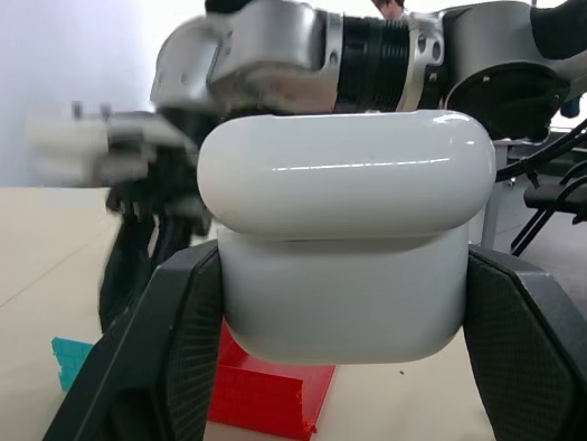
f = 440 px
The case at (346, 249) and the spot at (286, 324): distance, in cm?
1.9 cm
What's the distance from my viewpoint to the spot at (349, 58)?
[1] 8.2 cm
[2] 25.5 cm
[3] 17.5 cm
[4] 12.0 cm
2
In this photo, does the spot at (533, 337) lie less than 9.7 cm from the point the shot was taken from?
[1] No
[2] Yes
2
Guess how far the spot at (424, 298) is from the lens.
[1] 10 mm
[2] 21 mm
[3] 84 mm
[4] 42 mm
3
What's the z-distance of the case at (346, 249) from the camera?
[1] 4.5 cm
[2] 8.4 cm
2
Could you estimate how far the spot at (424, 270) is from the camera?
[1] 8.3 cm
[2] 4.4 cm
1
